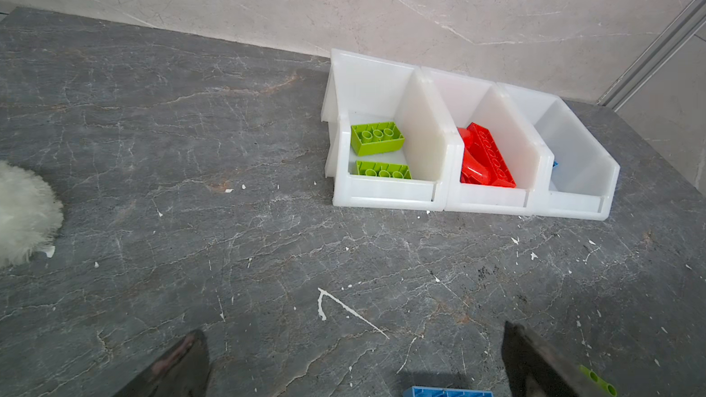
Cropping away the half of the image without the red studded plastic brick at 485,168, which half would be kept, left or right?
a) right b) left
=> a
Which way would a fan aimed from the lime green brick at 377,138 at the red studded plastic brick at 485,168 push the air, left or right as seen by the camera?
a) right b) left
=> a
